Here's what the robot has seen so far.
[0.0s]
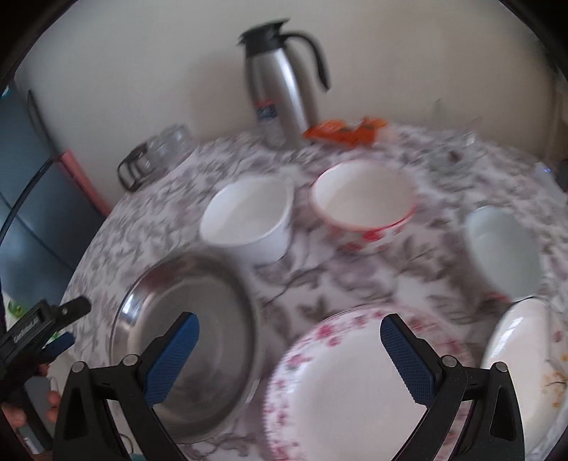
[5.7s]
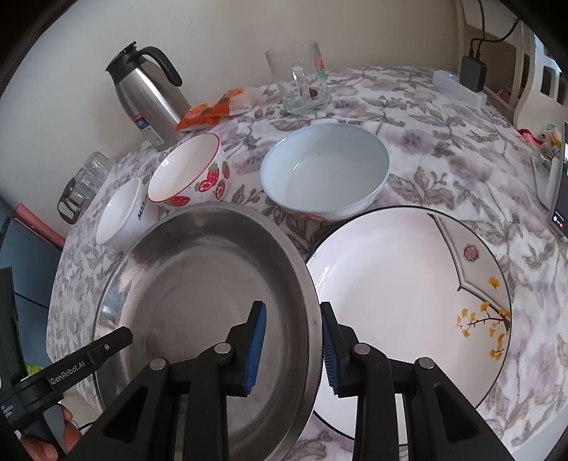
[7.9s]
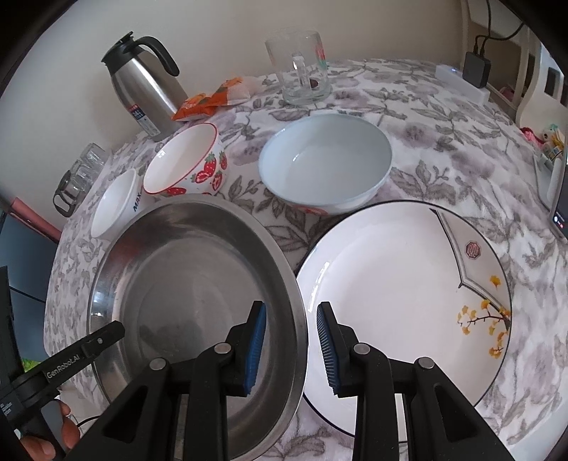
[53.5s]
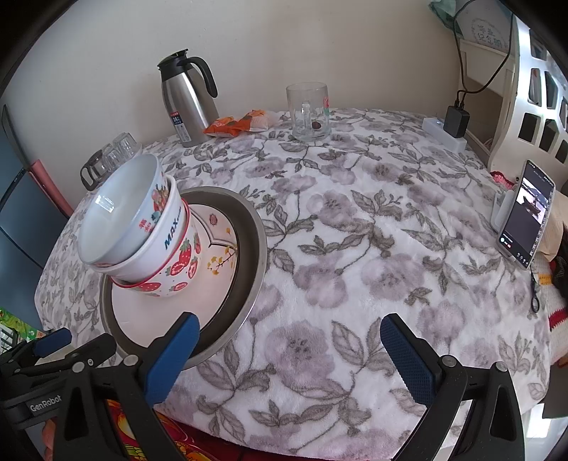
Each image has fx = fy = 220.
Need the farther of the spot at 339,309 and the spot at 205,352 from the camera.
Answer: the spot at 339,309
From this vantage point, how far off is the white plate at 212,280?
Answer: 22.0 cm
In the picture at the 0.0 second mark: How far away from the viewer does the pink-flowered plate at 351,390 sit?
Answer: 15.4 cm
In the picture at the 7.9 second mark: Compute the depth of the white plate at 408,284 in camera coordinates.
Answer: 15.6 cm
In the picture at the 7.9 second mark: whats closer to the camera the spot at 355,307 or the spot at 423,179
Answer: the spot at 355,307
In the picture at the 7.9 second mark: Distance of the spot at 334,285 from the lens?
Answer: 16.2 cm
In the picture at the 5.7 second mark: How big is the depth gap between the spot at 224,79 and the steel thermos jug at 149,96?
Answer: 10.5 cm
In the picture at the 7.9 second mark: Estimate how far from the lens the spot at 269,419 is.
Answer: 9.9 cm
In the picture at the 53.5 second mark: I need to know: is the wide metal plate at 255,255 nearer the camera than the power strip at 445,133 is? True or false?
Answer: true
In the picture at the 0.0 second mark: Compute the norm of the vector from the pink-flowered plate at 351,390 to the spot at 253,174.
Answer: 37.1 cm
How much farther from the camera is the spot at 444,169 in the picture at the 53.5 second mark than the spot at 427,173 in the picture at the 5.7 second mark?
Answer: 11.1 cm
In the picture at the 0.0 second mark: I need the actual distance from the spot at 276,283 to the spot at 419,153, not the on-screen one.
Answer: 33.7 cm
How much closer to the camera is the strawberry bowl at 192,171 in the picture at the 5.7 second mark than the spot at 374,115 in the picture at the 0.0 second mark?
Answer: 13.6 cm
